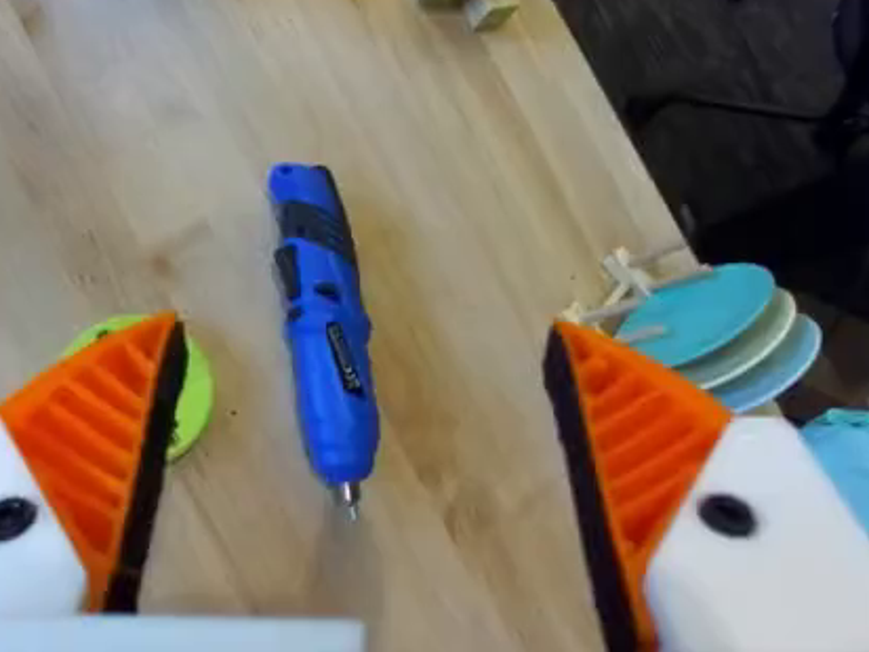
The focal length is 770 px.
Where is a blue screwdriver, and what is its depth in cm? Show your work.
Position in the image: (316, 314)
Endpoints: (301, 164), (352, 486)
Span in the image = sqrt((352 - 301)^2 + (486 - 164)^2) = 326 px
Physical span ≈ 20.6 cm
Depth = focal length * physical span / span in the image = 770 * 20.6 / 326 = 48.7 cm
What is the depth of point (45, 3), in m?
0.494
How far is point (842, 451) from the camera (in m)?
0.504
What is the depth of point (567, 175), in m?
0.613
